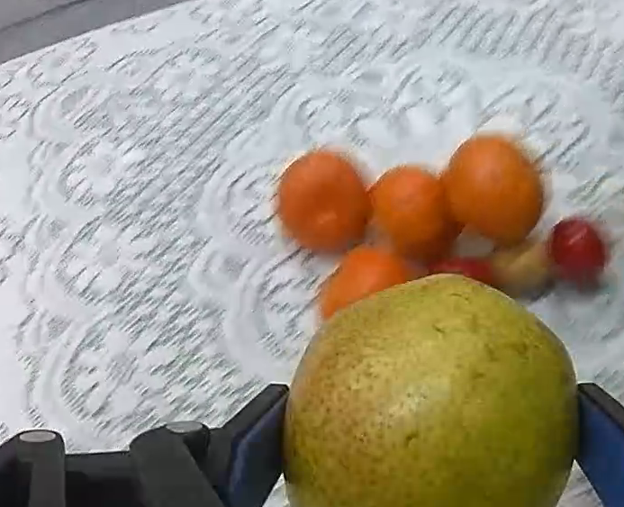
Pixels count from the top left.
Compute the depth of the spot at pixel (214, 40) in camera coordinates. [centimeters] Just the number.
46.9
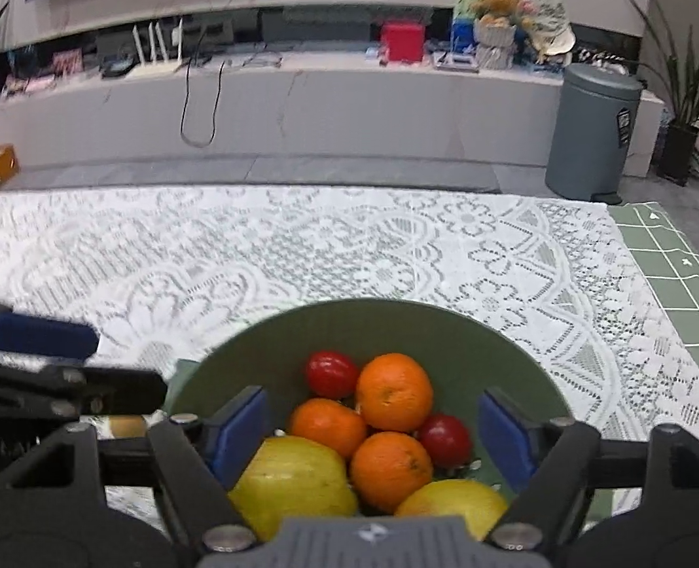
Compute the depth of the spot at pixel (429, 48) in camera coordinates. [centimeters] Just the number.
158.8
